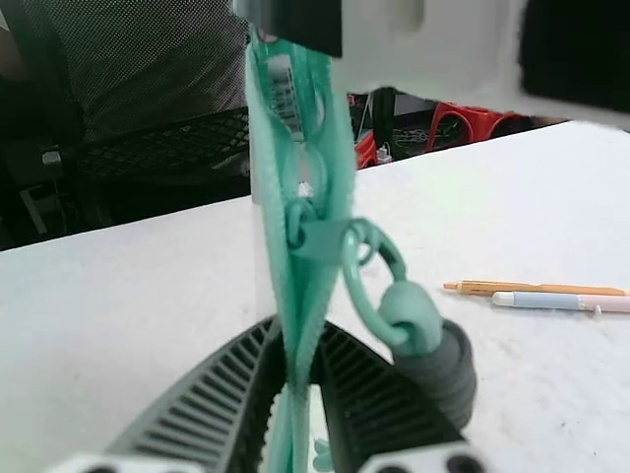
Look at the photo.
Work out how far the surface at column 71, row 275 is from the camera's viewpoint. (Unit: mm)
About 405 mm.

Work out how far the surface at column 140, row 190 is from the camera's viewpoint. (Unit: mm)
About 869 mm.

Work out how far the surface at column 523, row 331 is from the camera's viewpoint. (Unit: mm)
About 329 mm.

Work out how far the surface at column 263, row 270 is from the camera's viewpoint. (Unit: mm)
About 400 mm.

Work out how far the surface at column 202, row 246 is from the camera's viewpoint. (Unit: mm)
About 433 mm.

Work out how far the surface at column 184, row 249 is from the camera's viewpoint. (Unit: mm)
About 431 mm.

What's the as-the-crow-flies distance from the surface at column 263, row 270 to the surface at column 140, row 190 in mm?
Approximately 568 mm.

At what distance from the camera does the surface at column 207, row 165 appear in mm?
Somewhere near 892 mm.

